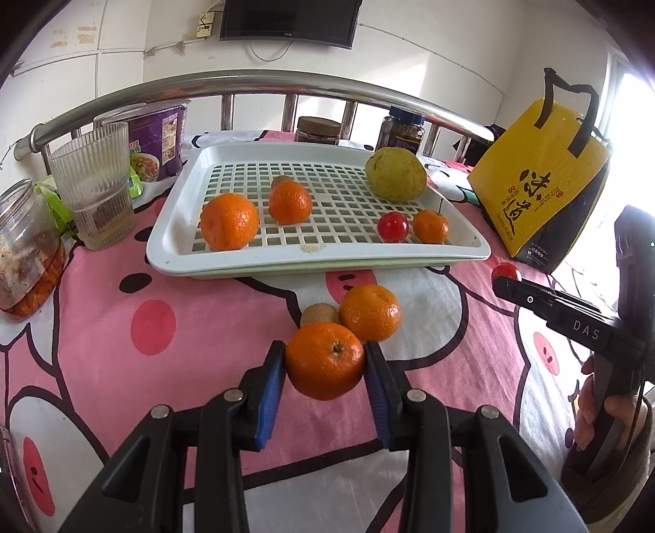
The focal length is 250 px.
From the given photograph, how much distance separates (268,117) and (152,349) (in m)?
1.591

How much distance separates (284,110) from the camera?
464 millimetres

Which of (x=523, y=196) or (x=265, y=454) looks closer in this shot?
(x=265, y=454)

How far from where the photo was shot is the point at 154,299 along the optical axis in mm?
155

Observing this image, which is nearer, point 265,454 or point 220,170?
point 265,454

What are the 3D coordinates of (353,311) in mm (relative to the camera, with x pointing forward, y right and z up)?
(151, 18, -17)

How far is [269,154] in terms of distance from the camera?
1.033 feet

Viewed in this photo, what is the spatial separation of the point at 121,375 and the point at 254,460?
0.319 feet

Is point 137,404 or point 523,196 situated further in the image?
point 523,196

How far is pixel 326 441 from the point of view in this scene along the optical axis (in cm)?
11.7

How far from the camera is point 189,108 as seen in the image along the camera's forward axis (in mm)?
1068

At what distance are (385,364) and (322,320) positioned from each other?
0.059 metres

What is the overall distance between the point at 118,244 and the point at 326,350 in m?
0.224

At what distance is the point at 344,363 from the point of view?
0.326ft

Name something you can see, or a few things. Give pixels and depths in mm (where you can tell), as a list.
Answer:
- large green pear (395, 174): 252 mm
- jar (25, 254)
- white slotted tray (176, 209): 178 mm
- ribbed glass (95, 193)
- brown kiwi (319, 315): 150 mm
- purple noodle cup (158, 137): 223 mm

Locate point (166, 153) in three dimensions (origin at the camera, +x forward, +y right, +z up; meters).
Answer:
(0.250, -0.205, 0.169)

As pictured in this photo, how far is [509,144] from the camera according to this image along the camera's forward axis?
11.89 inches

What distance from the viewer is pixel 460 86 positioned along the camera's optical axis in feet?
4.040
